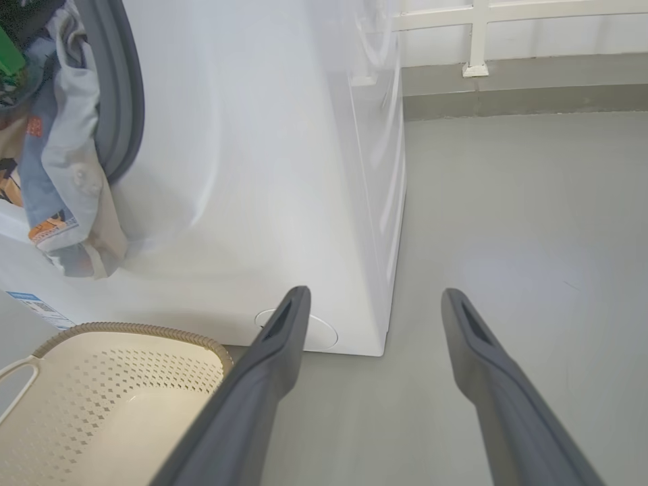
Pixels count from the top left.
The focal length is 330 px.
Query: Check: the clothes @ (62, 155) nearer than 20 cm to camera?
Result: no
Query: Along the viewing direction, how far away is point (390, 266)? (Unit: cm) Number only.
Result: 46.3
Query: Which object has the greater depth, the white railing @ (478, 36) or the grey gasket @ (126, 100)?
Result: white railing
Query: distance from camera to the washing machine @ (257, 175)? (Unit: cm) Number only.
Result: 25.4
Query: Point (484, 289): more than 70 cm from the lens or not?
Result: no
